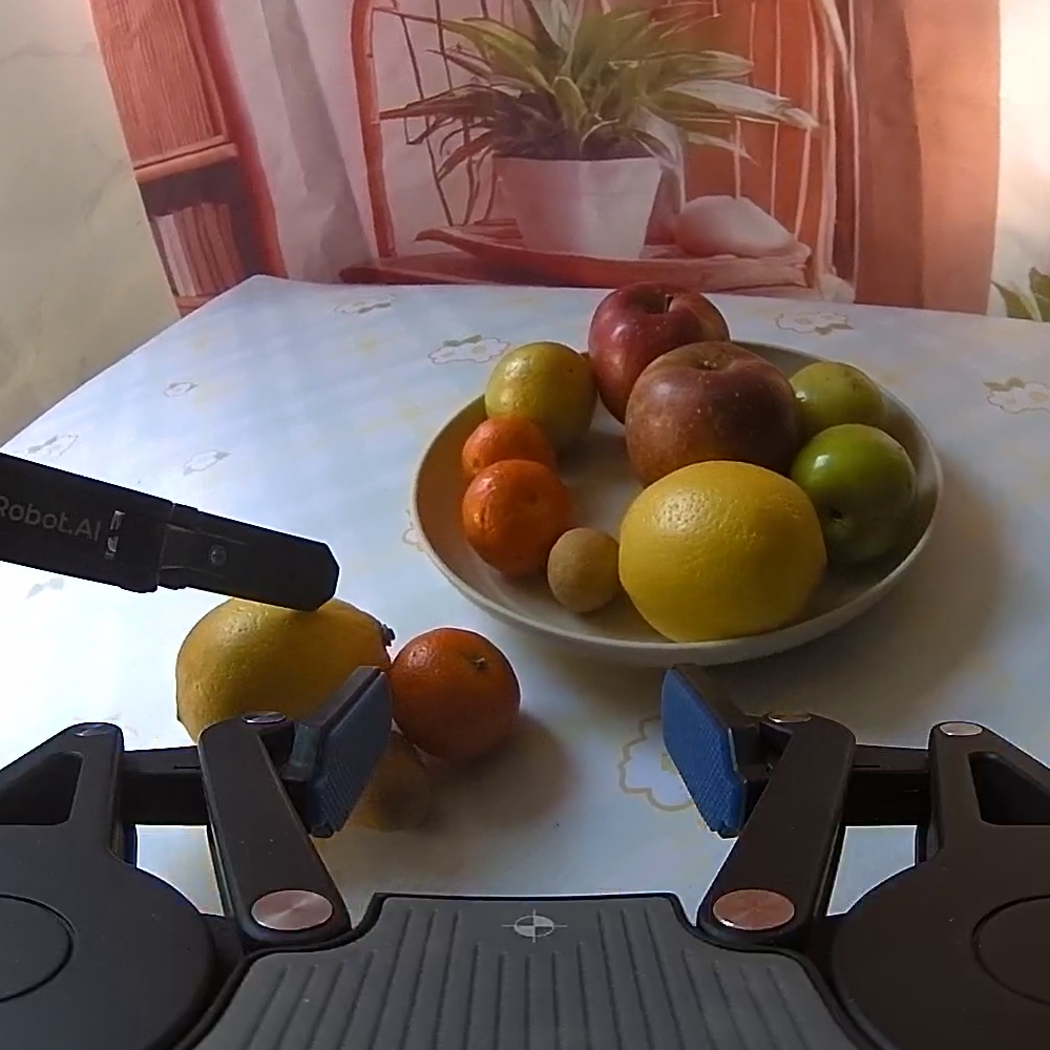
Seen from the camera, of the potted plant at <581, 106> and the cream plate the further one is the potted plant.
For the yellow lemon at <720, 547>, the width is 6 cm.
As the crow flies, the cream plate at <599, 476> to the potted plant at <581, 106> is 37 cm.
